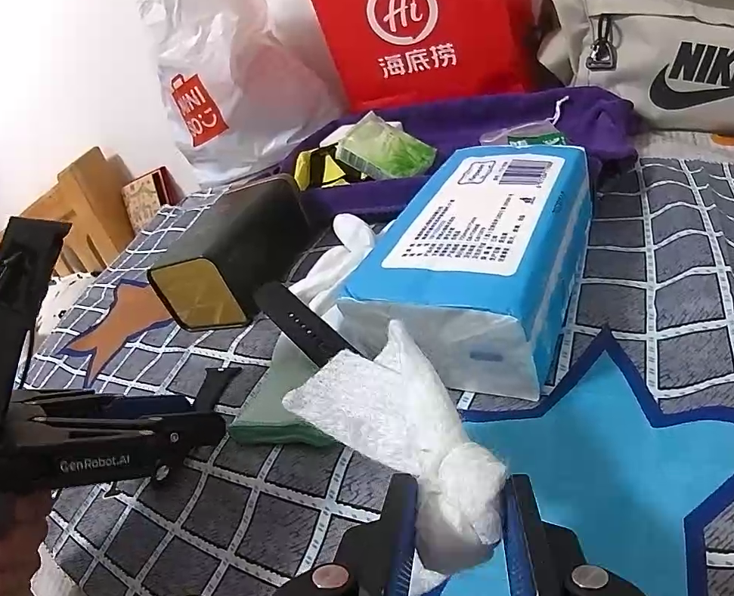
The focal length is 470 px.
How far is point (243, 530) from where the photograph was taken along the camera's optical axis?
0.642ft

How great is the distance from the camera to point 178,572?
0.614 ft

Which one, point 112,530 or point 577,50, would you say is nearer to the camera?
point 112,530

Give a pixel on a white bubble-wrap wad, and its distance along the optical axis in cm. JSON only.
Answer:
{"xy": [406, 415], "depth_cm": 13.3}

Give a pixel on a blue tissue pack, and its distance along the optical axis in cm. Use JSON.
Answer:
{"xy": [487, 248], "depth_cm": 19.8}

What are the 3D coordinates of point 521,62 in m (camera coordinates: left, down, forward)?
(-0.156, -0.270, 0.452)

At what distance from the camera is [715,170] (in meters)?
0.298

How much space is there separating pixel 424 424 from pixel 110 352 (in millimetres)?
369

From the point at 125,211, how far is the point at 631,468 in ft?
3.818

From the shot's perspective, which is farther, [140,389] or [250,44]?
[250,44]

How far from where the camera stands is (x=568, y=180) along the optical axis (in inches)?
9.04

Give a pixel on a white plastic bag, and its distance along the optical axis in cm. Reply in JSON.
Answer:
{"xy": [216, 75], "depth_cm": 51.0}

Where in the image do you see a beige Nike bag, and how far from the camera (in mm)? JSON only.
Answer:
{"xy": [707, 51], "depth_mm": 312}

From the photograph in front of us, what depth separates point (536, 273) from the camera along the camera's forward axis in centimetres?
18.3

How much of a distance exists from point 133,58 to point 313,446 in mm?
942

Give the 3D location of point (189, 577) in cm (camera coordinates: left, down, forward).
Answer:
(9.3, 12.7, 18.3)

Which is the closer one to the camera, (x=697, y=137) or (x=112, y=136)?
(x=697, y=137)

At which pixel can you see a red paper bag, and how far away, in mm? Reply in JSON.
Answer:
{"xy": [419, 7], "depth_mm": 445}

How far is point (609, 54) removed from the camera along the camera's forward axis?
0.380m

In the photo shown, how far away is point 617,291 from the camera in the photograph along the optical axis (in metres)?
0.229

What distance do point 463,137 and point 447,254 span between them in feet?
1.042

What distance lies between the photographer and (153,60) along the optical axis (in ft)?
1.746
